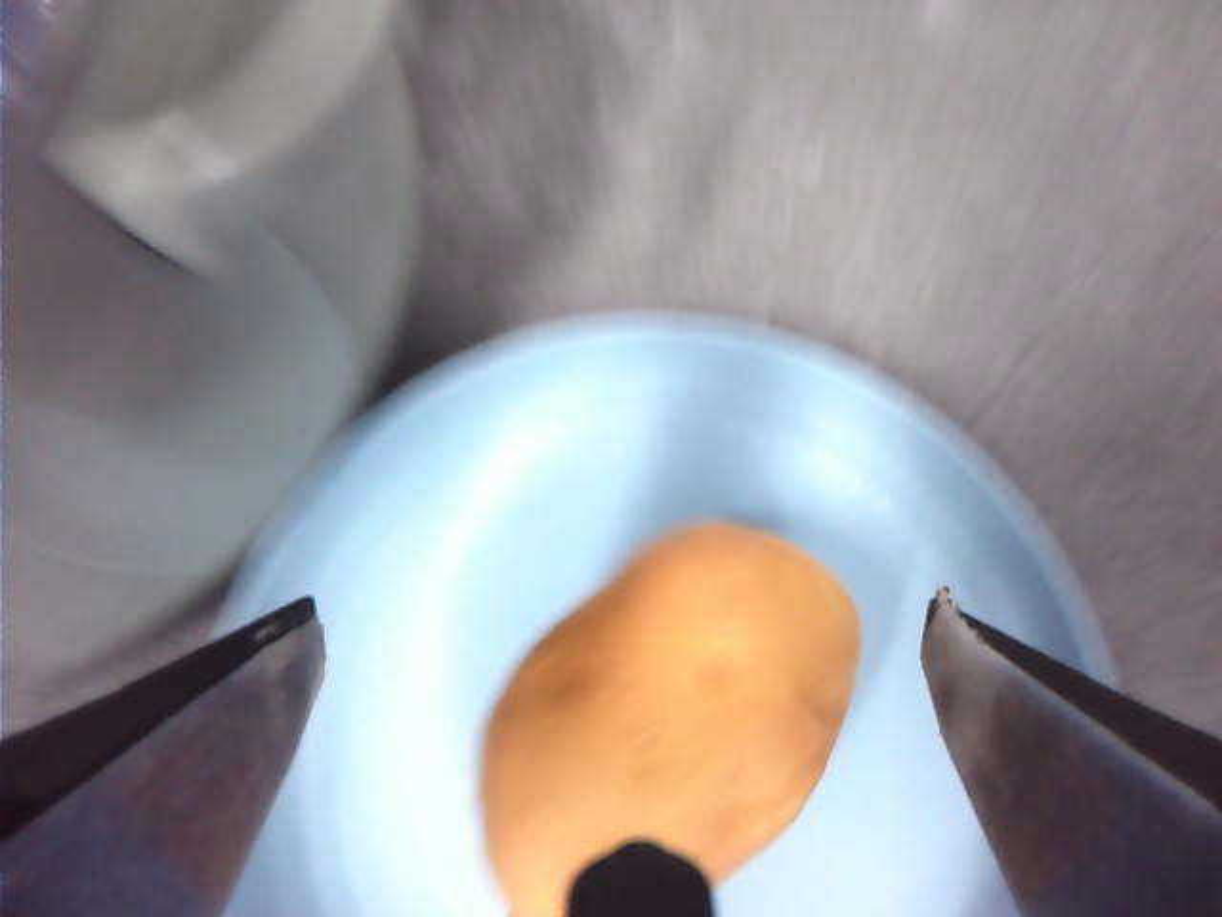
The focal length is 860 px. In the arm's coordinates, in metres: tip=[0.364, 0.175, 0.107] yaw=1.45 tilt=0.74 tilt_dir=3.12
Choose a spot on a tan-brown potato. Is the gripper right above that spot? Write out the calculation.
Tan-brown potato: at (673, 717)
Where the gripper would land: (638, 650)
Gap right in the image ≈ 0.007 m
Gap up in the image ≈ -0.012 m
Image right, in the arm's axes = (cos(yaw), sin(yaw)) = (cos(1.45), sin(1.45)) = (0.121, 0.993)
Image up, in the arm's axes = (-sin(yaw), cos(yaw)) = (-0.993, 0.121)
Move = gap right × image right + gap up × image up = 0.007 × (0.121, 0.993) + (-0.012) × (-0.993, 0.121) = (0.013, 0.005) m
Target = tip + move = (0.364, 0.175) + (0.013, 0.005) = (0.377, 0.180) m
Distance to move = √(0.013² + 0.005²) = 0.014 m
Lined up (within 0.02 m)? 0.014 < 0.02, so yes
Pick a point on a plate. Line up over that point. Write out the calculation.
Plate: at (499, 488)
Where the gripper would land: (638, 650)
Gap right in the image ≈ -0.040 m
Gap up in the image ≈ 0.049 m
Image right, in the arm's axes = (cos(yaw), sin(yaw)) = (cos(1.45), sin(1.45)) = (0.121, 0.993)
Image up, in the arm's axes = (-sin(yaw), cos(yaw)) = (-0.993, 0.121)
Move = gap right × image right + gap up × image up = -0.040 × (0.121, 0.993) + 0.049 × (-0.993, 0.121) = (-0.053, -0.034) m
Target = tip + move = (0.364, 0.175) + (-0.053, -0.034) = (0.311, 0.141) m
Distance to move = √((-0.053)² + (-0.034)²) = 0.063 m
Lined up to begin with (within 0.02 m)? 0.063 ≥ 0.02, so no
